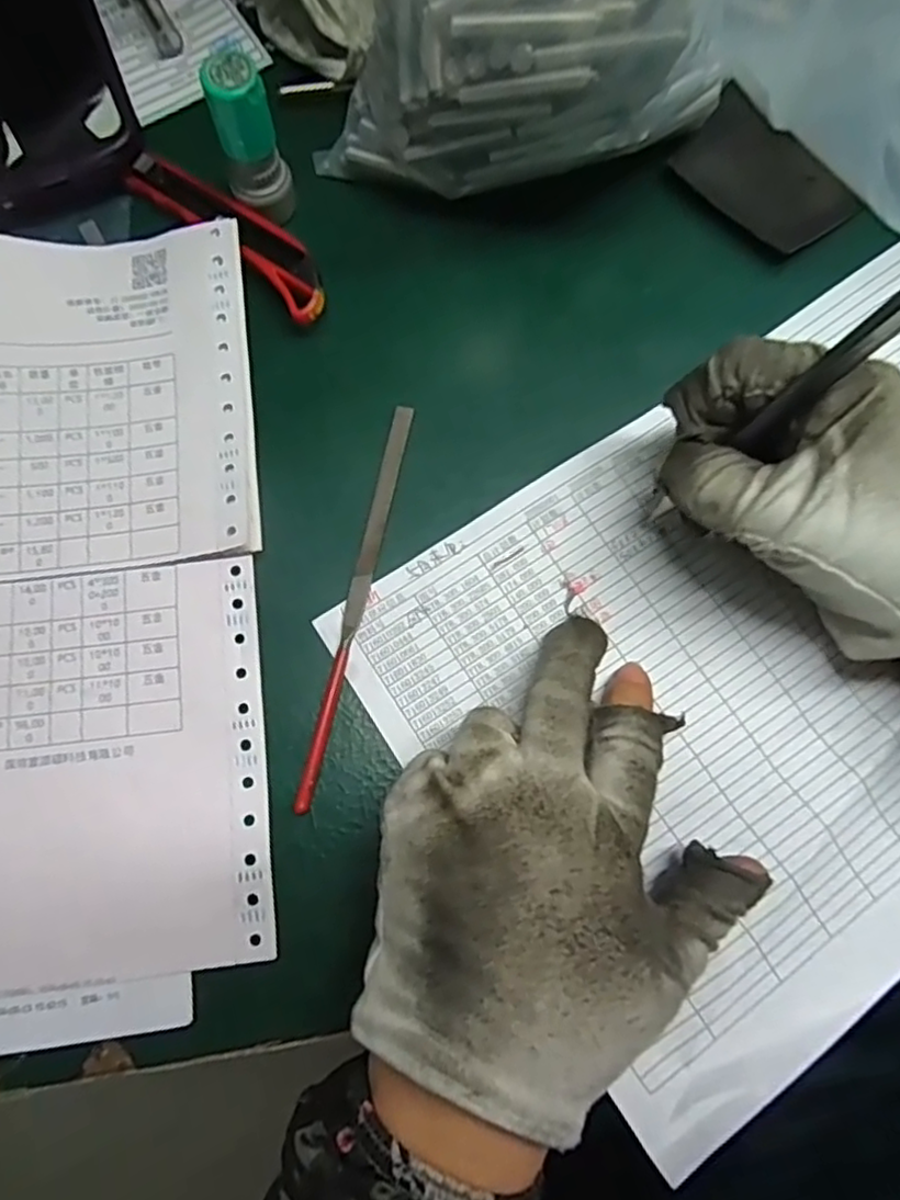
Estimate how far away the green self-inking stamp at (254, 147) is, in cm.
27.6
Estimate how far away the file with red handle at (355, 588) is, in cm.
26.1
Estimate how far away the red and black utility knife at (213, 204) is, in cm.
29.3
